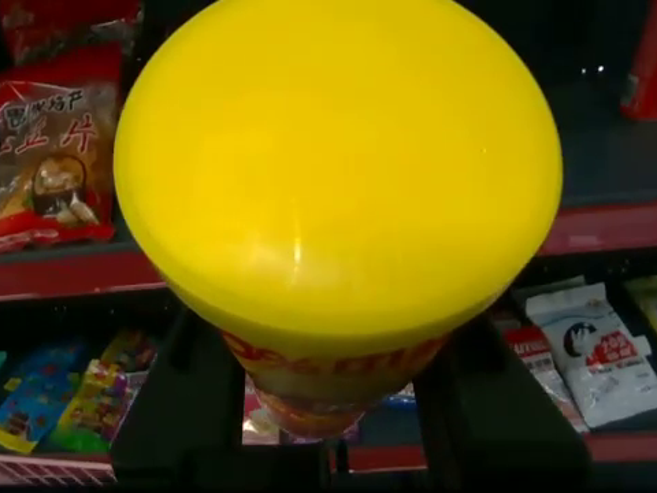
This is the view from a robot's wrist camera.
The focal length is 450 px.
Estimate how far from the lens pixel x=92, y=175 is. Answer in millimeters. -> 477 millimetres
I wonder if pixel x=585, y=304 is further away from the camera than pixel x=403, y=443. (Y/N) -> Y
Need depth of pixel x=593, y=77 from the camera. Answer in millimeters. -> 657 millimetres
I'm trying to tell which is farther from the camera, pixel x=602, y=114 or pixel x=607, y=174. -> Pixel x=602, y=114
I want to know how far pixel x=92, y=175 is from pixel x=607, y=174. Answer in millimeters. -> 530 millimetres
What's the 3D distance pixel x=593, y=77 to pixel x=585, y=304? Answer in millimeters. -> 370 millimetres
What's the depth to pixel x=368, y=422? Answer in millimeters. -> 700 millimetres
